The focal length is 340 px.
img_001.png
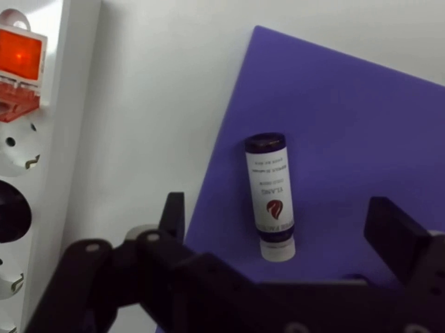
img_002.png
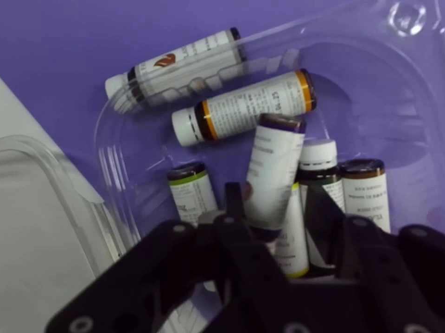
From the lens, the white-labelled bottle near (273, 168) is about 0.155 m away.
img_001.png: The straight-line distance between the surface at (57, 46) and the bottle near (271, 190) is 0.134 m.
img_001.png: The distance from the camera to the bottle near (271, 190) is 0.197 m.
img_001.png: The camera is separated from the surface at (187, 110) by 0.208 m.
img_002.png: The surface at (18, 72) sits 0.205 m from the camera.
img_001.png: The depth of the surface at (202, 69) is 0.201 m.
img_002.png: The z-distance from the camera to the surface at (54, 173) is 0.218 m.
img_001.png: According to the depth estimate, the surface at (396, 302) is 0.080 m from the camera.
